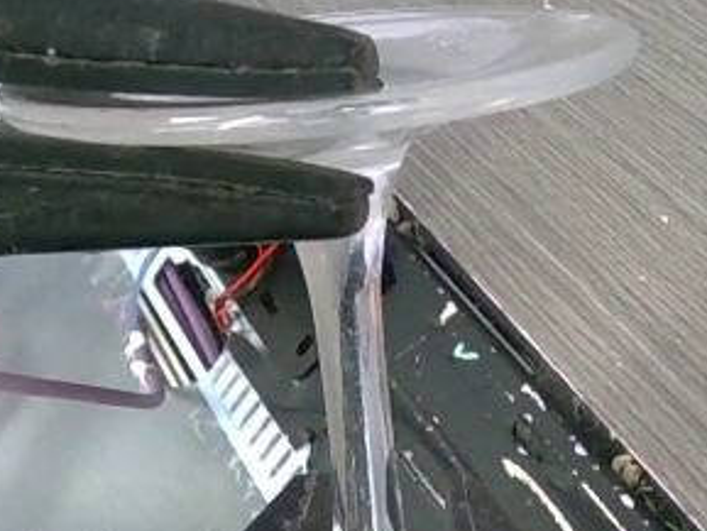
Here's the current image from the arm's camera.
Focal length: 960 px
[request] Find the distance between the spot at column 375, row 86 and the camera. Use a full sentence.
[reply] Seen from the camera, the spot at column 375, row 86 lies at a depth of 9.2 cm.
[request] Report the depth value at the spot at column 705, row 150. Use a full sentence.
[reply] The estimated depth of the spot at column 705, row 150 from the camera is 34.9 cm.
[request] how far away is the spot at column 329, row 270 from the camera in this shot
Use a full sentence.
[reply] From the lens, the spot at column 329, row 270 is about 11.3 cm away.
[request] Along the viewing direction, how far away is the spot at column 45, row 123? Use a full sentence.
[reply] The camera depth at the spot at column 45, row 123 is 8.1 cm.
[request] Estimate the real-world distance between the spot at column 375, row 86 and the spot at column 329, row 270. Use a full sentence.
[reply] The estimated distance from the spot at column 329, row 270 to the spot at column 375, row 86 is 2.8 cm.
